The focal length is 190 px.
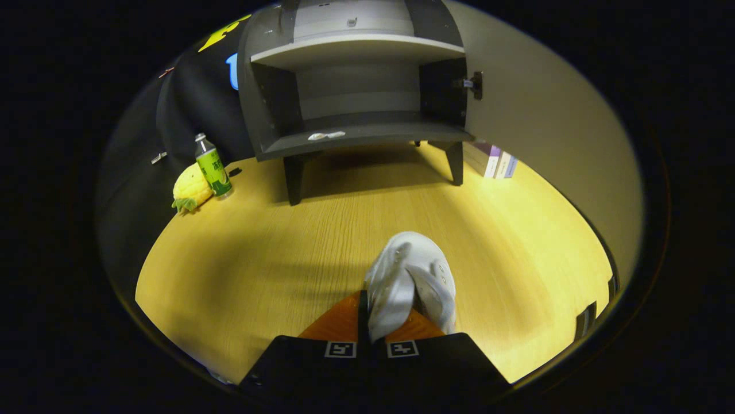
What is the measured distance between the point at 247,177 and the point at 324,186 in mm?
287

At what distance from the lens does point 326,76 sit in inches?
14.11

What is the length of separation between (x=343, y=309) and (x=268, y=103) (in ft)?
1.147

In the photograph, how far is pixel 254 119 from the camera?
0.199 m

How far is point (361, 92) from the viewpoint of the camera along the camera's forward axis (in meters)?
0.411

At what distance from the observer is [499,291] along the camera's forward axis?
169mm

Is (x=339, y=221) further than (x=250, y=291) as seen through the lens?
Yes

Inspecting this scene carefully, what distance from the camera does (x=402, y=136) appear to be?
243 mm

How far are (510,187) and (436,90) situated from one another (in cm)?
29.9

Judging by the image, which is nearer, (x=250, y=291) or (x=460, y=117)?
(x=250, y=291)

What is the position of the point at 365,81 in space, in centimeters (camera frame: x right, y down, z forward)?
(-1.7, -41.1, 38.4)

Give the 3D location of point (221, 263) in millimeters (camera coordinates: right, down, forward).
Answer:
(-246, 91, 227)

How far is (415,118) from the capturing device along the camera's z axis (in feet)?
1.132

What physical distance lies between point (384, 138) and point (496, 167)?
27.9 centimetres

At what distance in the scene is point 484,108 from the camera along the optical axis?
0.186 metres

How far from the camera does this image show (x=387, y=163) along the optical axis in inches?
16.34

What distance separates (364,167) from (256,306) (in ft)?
1.201

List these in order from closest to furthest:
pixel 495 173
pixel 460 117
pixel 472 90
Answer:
pixel 472 90
pixel 460 117
pixel 495 173

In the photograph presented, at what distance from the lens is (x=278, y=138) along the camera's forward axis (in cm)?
28.7

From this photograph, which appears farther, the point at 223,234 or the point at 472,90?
the point at 223,234

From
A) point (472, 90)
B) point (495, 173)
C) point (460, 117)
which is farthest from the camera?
point (495, 173)

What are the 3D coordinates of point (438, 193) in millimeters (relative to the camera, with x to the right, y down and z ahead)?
(119, -43, 316)

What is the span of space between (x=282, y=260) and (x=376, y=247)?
0.131 m
